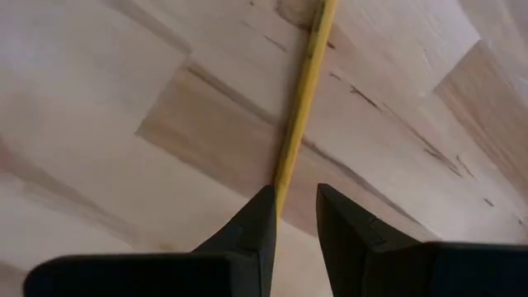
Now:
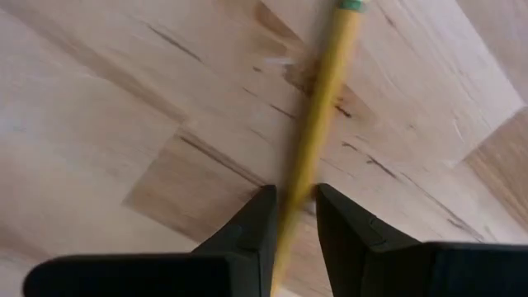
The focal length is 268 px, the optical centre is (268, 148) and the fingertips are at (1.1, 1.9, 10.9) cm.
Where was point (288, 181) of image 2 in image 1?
[288, 117]
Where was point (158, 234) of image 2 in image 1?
[169, 167]
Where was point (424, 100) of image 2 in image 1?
[395, 33]
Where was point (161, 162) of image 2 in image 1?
[169, 92]
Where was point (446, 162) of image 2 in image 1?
[419, 92]
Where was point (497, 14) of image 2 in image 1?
out of view
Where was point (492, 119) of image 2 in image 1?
[455, 51]
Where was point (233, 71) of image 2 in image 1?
[232, 5]
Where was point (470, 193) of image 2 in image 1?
[442, 123]
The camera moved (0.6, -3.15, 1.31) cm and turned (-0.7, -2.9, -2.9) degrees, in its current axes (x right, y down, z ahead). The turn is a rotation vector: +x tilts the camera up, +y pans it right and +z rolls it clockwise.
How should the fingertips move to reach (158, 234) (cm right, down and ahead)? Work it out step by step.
In image 1: (169, 167)
Lens distortion: small
Without the rotation = (169, 167) rotated by (0.7, 2.9, 2.9) degrees = (183, 159)
Parallax in y = 159 − 234 = -75 px
Pixels from centre = 159 − 148 = 11 px
Depth = (focal length × move down − pixels from centre × move ahead) ÷ parallax = (268 × (-3.15) − 11 × 1.31) ÷ (-75) = (-844.2 − 14.41) ÷ (-75) = -858.61 ÷ (-75) = 11.4 cm
Right of the camera = (x − centre x) × depth ÷ focal length = (158 − 268) × 11.4 ÷ 268 = -4.7 cm
Down from the camera = (y − centre y) × depth ÷ focal length = (234 − 148) × 11.4 ÷ 268 = 3.7 cm
From the fingertips = (right, down, depth) − fingertips = (-4.7, 3.7, 11.4) − (1.1, 1.9, 10.9) = (-5.8, 1.8, 0.5) cm
Between the fingers? no
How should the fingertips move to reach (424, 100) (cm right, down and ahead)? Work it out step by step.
In image 1: (395, 33)
Lens distortion: small
Without the rotation = (395, 33) rotated by (0.7, 2.9, 2.9) degrees = (419, 33)
Parallax in y = 33 − 100 = -67 px
Pixels from centre = 33 − 148 = -115 px
Depth = (focal length × move down − pixels from centre × move ahead) ÷ parallax = (268 × (-3.15) − (-115) × 1.31) ÷ (-67) = (-844.2 − (-150.65)) ÷ (-67) = -693.55 ÷ (-67) = 10.4 cm
Right of the camera = (x − centre x) × depth ÷ focal length = (424 − 268) × 10.4 ÷ 268 = 6.1 cm
Down from the camera = (y − centre y) × depth ÷ focal length = (100 − 148) × 10.4 ÷ 268 = -1.9 cm
From the fingertips = (right, down, depth) − fingertips = (6.1, -1.9, 10.4) − (1.1, 1.9, 10.9) = (5.0, -3.8, -0.5) cm
Between the fingers? no
